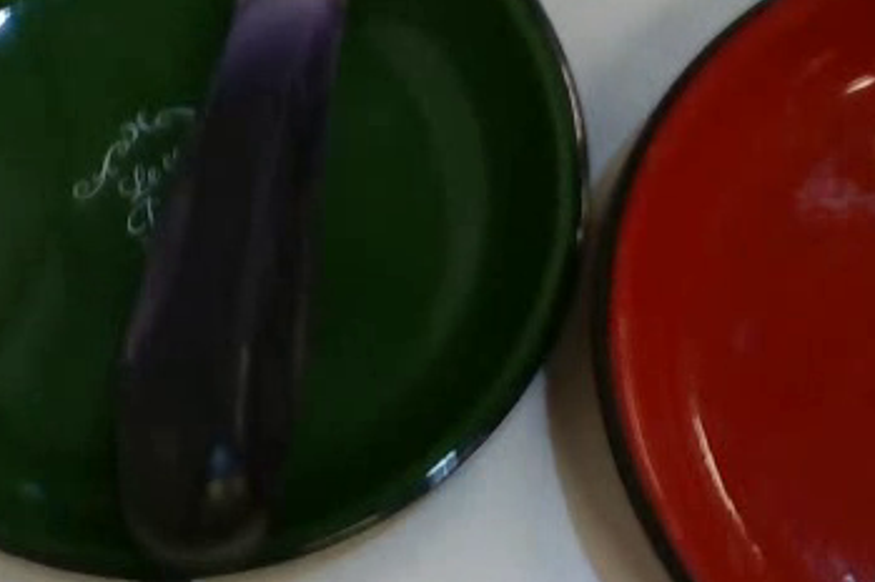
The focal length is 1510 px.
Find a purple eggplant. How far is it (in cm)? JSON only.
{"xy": [214, 344], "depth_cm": 36.0}
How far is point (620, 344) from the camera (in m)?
0.381
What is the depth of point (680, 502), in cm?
37.7
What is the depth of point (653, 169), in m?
0.393
